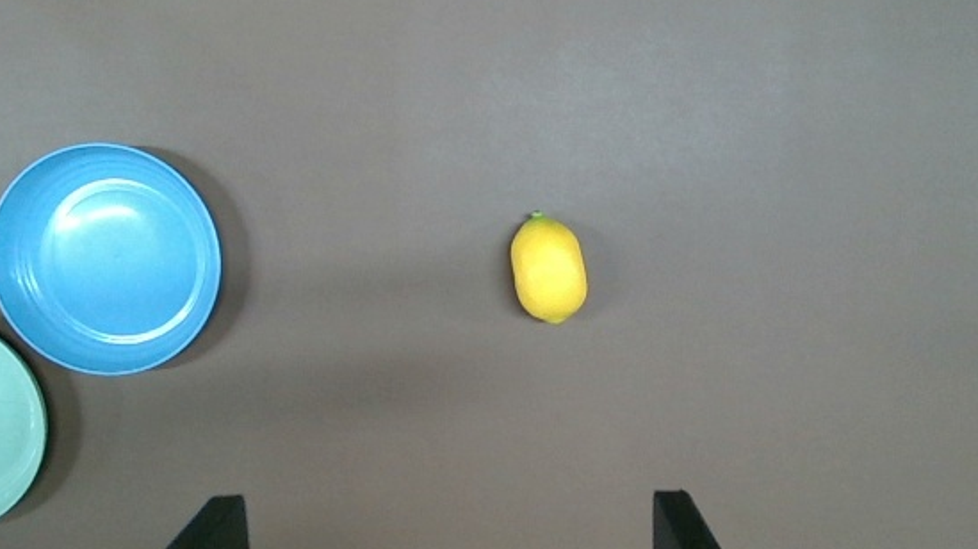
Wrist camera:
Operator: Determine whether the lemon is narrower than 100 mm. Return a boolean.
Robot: true
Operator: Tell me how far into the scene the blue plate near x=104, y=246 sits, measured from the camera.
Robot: 594 mm
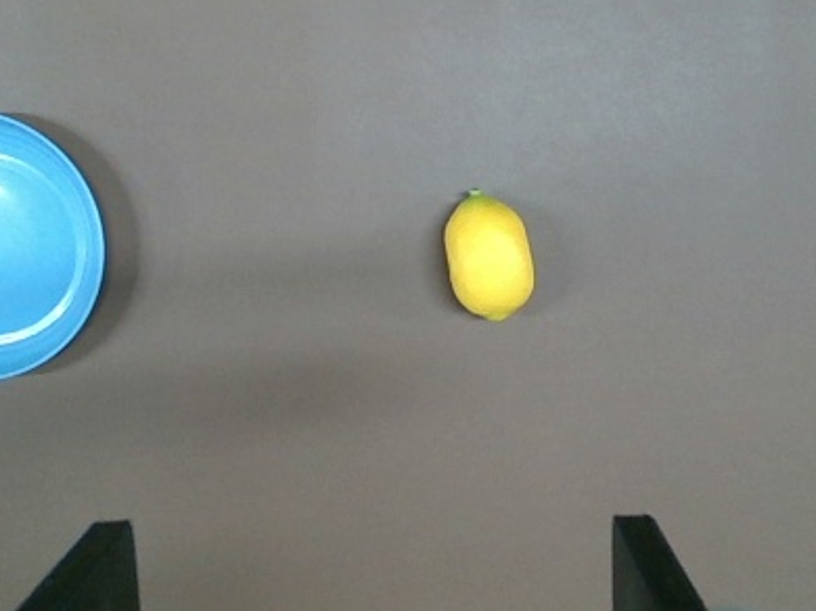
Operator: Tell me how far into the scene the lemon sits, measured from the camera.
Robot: 551 mm
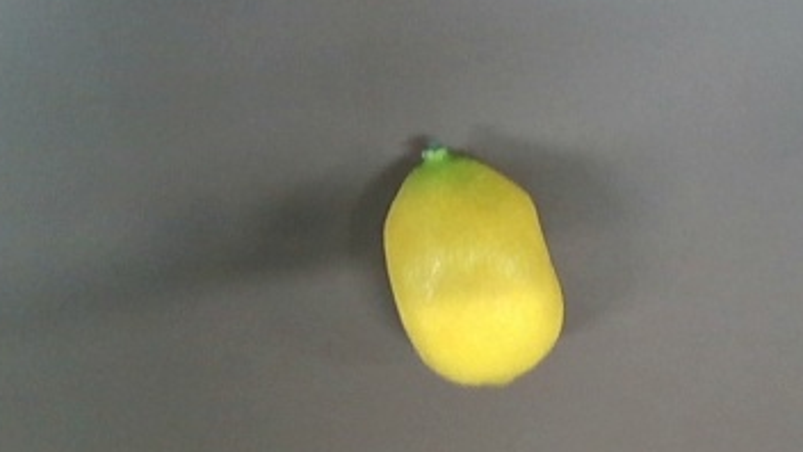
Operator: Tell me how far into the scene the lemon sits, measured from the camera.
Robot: 302 mm
